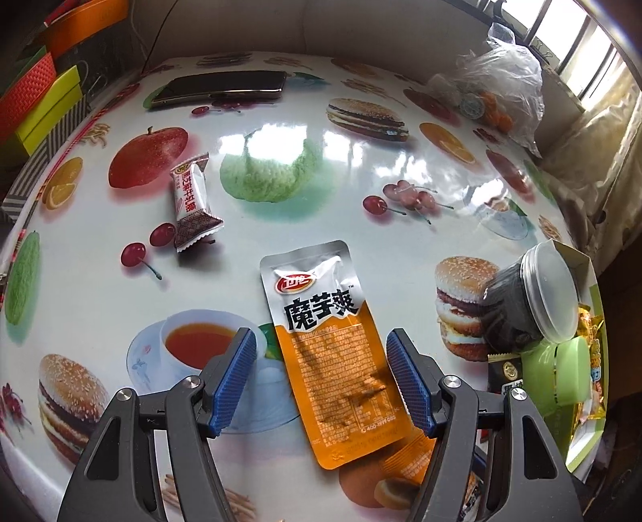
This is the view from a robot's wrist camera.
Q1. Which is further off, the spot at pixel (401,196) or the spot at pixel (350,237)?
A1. The spot at pixel (401,196).

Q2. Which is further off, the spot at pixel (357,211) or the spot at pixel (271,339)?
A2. The spot at pixel (357,211).

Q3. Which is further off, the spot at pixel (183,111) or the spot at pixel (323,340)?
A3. The spot at pixel (183,111).

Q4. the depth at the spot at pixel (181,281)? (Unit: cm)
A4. 12.9cm.

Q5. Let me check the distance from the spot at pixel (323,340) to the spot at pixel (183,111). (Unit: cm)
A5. 26.2cm.

